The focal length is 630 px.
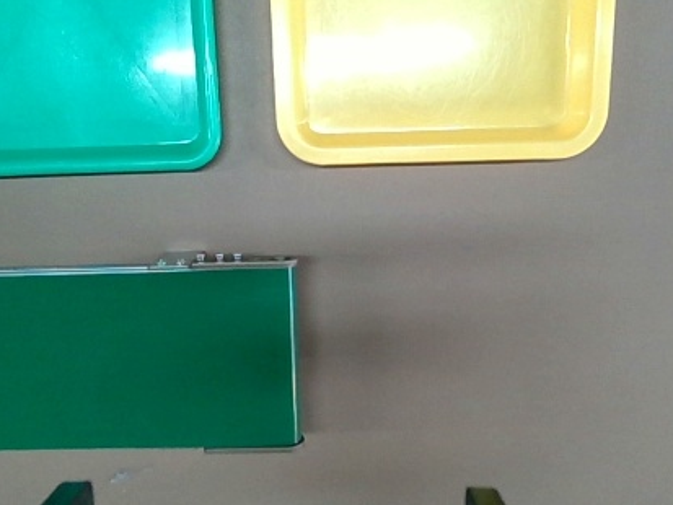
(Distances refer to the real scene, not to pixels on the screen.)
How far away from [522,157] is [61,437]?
442 millimetres

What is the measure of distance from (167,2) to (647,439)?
22.82 inches

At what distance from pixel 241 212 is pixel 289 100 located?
0.11 metres

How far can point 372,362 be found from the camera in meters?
0.57

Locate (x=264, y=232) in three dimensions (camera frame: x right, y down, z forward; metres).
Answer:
(-0.063, -0.018, 0.551)

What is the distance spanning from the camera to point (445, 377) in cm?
57.7

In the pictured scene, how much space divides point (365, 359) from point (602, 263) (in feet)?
0.74

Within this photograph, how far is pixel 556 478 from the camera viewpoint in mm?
598

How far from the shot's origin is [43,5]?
20.25 inches

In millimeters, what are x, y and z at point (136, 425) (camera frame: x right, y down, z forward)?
(-164, 142, 507)

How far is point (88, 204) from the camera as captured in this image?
0.55 metres

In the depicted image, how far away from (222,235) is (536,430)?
1.124ft

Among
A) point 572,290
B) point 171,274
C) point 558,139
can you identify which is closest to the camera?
point 171,274

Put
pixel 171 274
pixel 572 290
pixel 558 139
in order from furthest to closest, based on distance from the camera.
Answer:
pixel 572 290
pixel 558 139
pixel 171 274

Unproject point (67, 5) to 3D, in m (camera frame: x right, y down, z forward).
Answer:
(-0.220, -0.201, 0.514)

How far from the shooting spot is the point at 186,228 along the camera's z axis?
0.55 metres

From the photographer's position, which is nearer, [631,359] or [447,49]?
[447,49]

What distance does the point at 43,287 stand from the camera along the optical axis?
48.6 centimetres

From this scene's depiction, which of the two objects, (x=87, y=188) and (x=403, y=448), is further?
(x=403, y=448)

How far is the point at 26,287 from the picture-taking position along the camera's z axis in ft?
1.60

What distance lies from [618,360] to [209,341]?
368 mm

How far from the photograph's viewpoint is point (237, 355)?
499mm

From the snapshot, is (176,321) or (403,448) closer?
(176,321)
